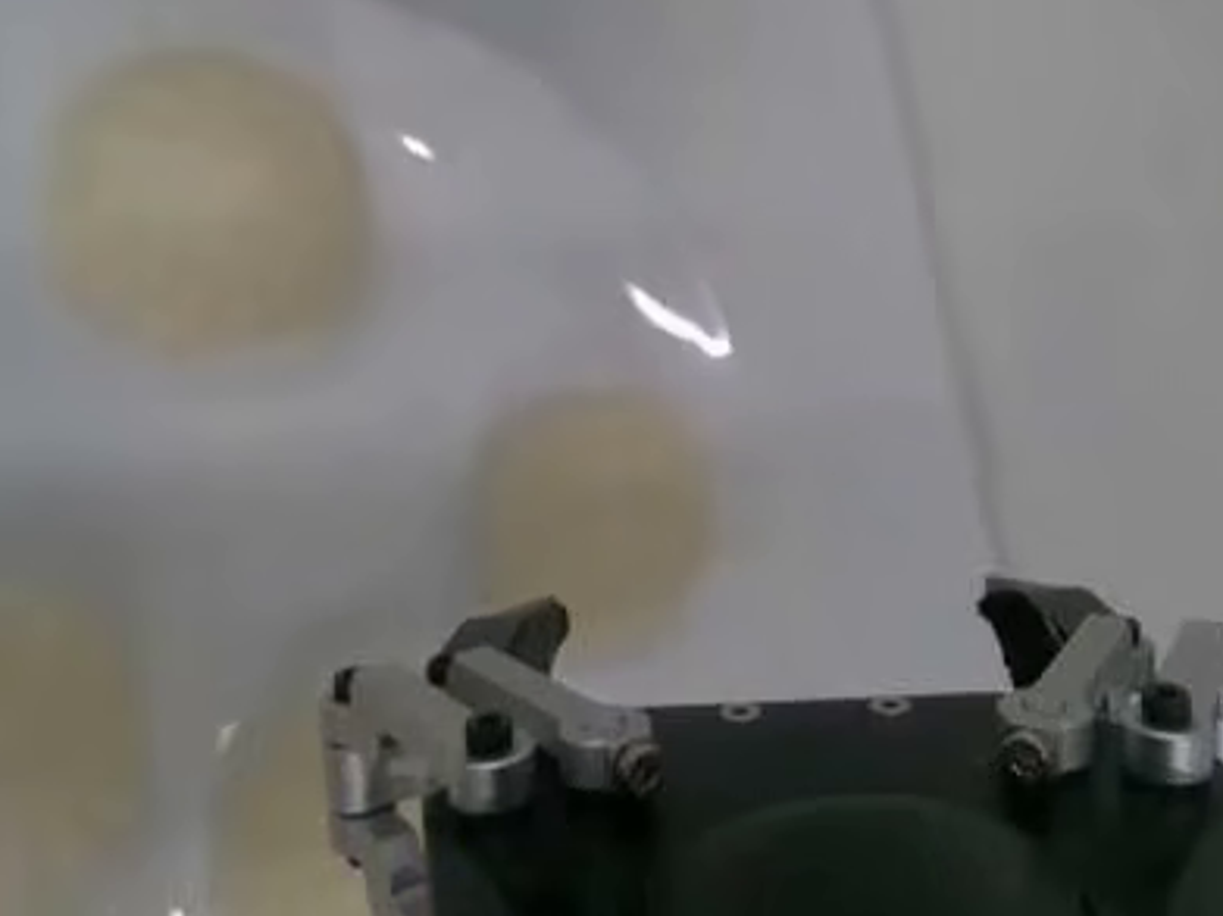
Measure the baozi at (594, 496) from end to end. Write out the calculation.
True size ≈ 8.7 cm
Opposite edges: (594, 395), (594, 648)
Apparent size = 648 - 395 = 253 px
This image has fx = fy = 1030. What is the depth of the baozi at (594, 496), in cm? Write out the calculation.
Depth = focal length · true size / apparent size = 1030 · 8.7 / 253 = 35.4 cm
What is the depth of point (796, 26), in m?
0.498
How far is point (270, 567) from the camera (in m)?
0.283
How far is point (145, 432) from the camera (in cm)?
26.9
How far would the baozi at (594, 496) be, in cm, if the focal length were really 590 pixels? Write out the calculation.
Depth = focal length · true size / apparent size = 590 · 8.7 / 253 = 20.3 cm
